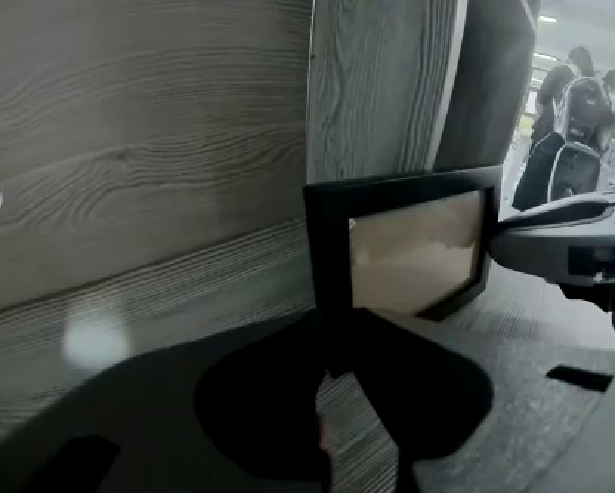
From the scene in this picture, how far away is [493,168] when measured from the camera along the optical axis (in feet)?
0.410

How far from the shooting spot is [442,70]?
78 mm

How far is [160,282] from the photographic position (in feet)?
0.606

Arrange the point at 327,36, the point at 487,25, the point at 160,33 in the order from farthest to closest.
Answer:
the point at 487,25 > the point at 327,36 > the point at 160,33

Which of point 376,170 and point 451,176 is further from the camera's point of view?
point 376,170

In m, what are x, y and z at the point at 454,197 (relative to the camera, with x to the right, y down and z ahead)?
(0.090, -0.027, 0.118)

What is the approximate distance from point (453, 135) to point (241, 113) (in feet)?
1.060

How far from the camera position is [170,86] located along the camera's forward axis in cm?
12.3

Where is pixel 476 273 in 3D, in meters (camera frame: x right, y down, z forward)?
(0.138, 0.028, 0.157)

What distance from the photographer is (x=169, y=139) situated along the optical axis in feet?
0.482

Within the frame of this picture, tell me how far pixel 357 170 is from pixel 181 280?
17.6 centimetres

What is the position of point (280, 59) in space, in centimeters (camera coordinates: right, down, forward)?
(-2.7, -15.4, 14.7)

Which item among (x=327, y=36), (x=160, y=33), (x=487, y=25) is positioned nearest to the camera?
(x=160, y=33)

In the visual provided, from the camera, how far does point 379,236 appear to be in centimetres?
11.5

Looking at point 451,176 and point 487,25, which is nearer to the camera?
point 451,176

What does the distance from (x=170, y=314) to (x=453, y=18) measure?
0.261m

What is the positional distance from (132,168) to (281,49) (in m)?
0.154

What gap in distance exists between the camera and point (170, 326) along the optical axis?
0.513ft

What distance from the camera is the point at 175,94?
0.421 ft

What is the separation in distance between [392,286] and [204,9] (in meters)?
0.225

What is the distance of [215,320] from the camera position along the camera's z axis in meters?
0.164

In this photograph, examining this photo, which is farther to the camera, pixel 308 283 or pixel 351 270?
pixel 308 283

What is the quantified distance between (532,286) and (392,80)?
0.256 meters
